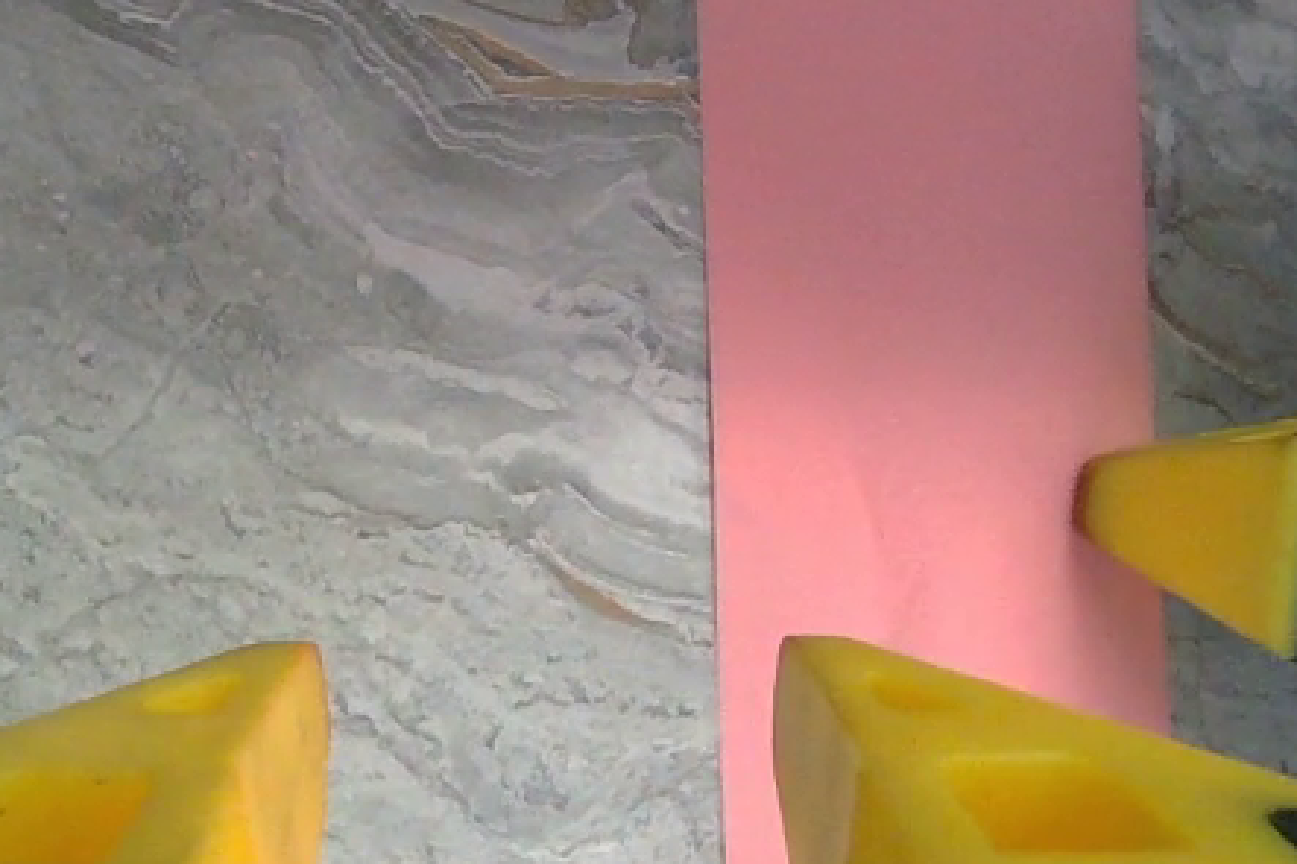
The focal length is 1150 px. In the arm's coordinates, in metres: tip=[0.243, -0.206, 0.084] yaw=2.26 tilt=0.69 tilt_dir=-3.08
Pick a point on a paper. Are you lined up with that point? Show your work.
Paper: pixel (914, 42)
Where the gripper would land if lowered straight down: (322, 571)
Offset right in the picture ≈ 0.104 m
Offset up in the picture ≈ 0.085 m
Picture right, in the arm's axes = (cos(yaw), sin(yaw)) = (cos(2.26), sin(2.26)) = (-0.636, 0.772)
Picture up, in the arm's axes = (-sin(yaw), cos(yaw)) = (-0.772, -0.636)
Move = offset right × picture right + offset up × picture up = 0.104 × (-0.636, 0.772) + 0.085 × (-0.772, -0.636) = (-0.132, 0.026) m
Target = tip + move = (0.243, -0.206) + (-0.132, 0.026) = (0.111, -0.180) m
Distance to move = √((-0.132)² + 0.026²) = 0.135 m
Lined up (within 0.02 m)? 0.135 ≥ 0.02, so no
